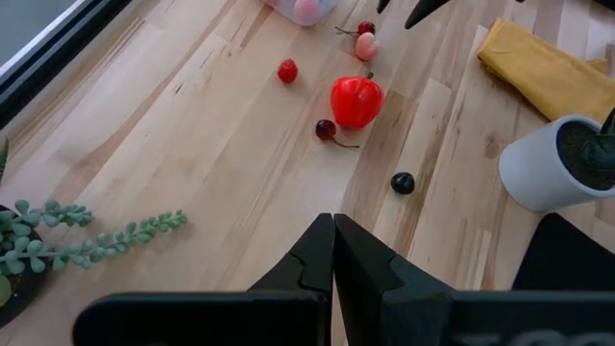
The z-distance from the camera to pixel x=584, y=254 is 0.354 m.
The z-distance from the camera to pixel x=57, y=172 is 0.284 m.
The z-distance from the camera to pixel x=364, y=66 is 0.398 m.
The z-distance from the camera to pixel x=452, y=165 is 0.376 m.
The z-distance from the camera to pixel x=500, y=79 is 0.442 m.
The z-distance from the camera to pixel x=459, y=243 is 0.344 m.
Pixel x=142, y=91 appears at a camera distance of 0.326 m.
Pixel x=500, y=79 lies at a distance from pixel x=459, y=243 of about 0.258 m.
